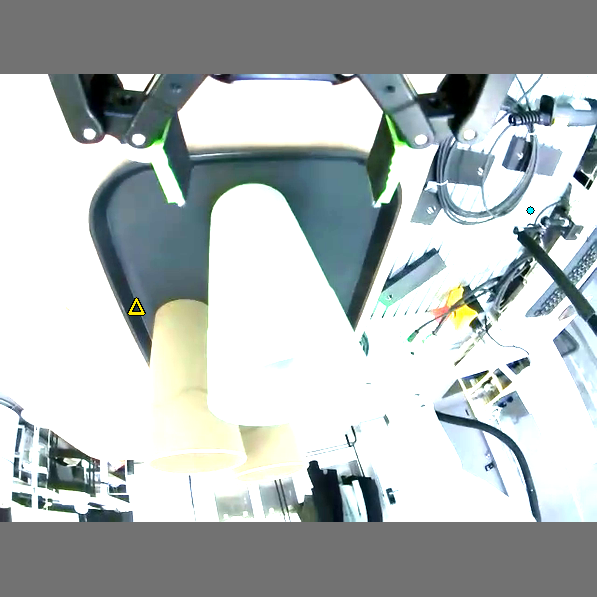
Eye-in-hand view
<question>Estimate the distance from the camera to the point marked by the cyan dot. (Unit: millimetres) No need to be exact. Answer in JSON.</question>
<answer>{"estimate_mm": 571}</answer>
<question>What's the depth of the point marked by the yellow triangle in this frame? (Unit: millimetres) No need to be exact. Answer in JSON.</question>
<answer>{"estimate_mm": 317}</answer>
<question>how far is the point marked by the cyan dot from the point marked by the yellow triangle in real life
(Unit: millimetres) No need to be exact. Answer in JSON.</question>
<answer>{"estimate_mm": 726}</answer>
